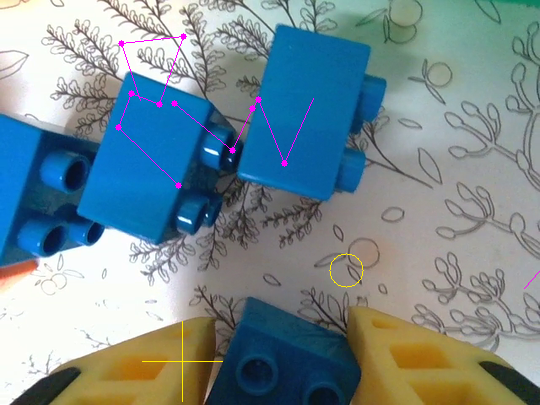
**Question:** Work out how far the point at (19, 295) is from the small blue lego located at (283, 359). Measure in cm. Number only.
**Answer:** 8.6

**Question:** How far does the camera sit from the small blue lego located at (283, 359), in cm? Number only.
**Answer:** 7.6

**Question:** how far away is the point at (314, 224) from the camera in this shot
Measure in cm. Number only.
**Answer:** 9.6

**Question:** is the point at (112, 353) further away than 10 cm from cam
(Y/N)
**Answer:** N.

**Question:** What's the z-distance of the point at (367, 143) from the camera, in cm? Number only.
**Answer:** 9.4

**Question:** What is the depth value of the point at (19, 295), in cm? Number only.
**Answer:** 10.2

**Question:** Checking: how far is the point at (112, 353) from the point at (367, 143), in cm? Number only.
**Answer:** 8.2

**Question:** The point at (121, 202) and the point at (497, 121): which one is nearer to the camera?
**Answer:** point at (121, 202)

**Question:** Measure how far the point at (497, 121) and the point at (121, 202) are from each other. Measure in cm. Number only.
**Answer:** 10.0

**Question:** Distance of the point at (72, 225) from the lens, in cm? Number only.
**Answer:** 8.4

